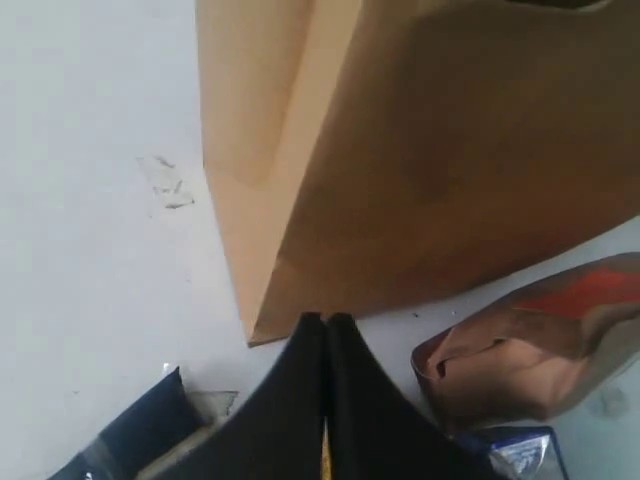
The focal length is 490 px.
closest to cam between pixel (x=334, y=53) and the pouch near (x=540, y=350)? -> Pixel (x=334, y=53).
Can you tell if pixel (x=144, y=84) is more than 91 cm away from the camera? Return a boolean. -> False
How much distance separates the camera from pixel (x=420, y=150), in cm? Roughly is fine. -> Approximately 14 cm.
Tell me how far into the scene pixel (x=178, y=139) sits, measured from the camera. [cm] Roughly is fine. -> Approximately 38 cm.
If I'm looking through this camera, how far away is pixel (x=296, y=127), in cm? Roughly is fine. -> Approximately 14 cm.
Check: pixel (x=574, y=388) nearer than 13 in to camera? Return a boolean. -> True
